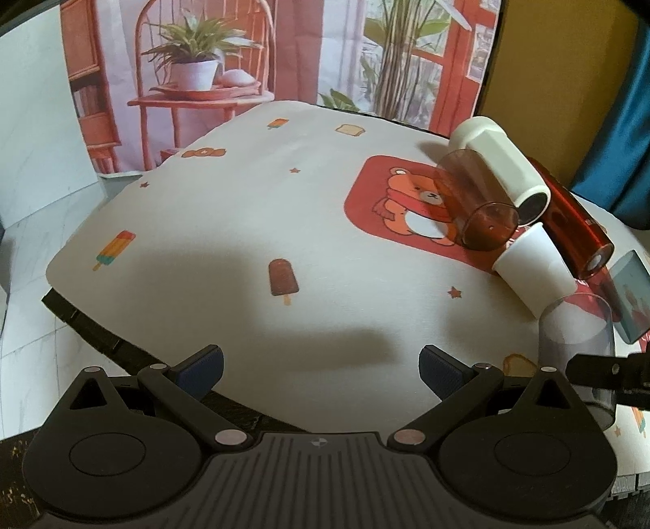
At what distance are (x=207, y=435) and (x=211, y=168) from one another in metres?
0.34

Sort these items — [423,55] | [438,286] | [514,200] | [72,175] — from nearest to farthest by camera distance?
[438,286] → [514,200] → [423,55] → [72,175]

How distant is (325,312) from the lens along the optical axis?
218mm

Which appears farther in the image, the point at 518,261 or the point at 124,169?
the point at 124,169

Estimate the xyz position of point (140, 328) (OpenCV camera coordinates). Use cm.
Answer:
(-13.2, 3.9, 19.2)

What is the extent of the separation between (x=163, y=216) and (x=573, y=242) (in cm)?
45.6

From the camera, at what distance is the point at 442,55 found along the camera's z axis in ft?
1.70

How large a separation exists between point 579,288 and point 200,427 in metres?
0.39

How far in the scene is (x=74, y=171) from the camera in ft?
3.59

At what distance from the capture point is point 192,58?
590 millimetres

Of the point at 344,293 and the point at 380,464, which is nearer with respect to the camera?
the point at 380,464

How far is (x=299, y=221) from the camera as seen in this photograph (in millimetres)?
282

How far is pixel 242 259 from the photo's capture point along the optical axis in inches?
9.65

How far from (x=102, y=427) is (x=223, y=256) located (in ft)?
0.67

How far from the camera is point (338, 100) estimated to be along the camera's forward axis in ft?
2.17

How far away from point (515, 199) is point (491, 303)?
0.13 metres

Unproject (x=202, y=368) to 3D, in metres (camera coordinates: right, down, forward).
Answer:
(-0.048, 0.038, 0.112)

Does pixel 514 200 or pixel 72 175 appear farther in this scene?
pixel 72 175

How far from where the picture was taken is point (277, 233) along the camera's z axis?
0.882 feet

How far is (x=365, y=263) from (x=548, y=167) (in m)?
0.57

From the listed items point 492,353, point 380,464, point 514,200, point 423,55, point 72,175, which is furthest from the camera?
point 72,175

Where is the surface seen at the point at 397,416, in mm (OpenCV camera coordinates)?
(48, 88, 171)

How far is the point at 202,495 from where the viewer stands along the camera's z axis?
4.1 cm
